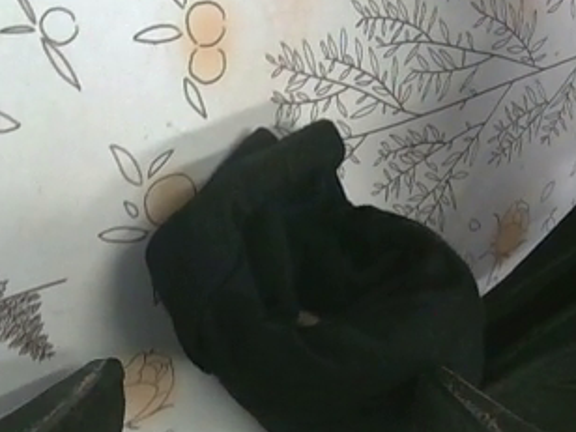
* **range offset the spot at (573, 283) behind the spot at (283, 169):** 0.024 metres
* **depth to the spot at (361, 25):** 0.181 metres
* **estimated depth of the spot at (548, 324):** 0.172 metres
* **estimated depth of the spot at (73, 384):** 0.125 metres
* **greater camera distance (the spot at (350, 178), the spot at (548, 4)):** the spot at (548, 4)
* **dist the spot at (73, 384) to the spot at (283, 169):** 0.061 metres
